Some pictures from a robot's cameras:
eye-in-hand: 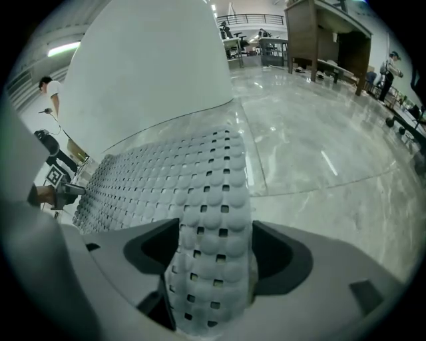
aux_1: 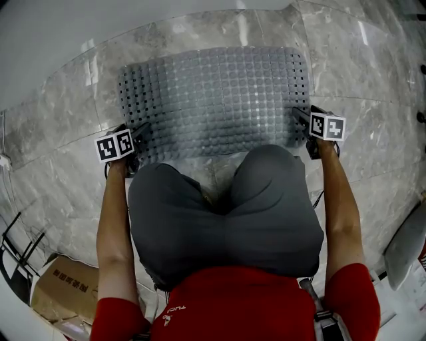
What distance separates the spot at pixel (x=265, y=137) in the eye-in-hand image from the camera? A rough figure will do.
19 centimeters.

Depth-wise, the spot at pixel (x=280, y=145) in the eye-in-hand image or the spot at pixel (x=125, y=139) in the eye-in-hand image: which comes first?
The spot at pixel (x=280, y=145) in the eye-in-hand image.

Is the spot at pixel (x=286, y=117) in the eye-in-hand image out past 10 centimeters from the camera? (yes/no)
Yes.

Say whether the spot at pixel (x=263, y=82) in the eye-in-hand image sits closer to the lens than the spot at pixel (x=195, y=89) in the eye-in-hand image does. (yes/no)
No.

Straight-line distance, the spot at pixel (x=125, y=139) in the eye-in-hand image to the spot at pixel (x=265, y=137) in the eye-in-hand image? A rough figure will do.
70 centimeters.

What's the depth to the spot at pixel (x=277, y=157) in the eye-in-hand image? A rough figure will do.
16 centimeters.

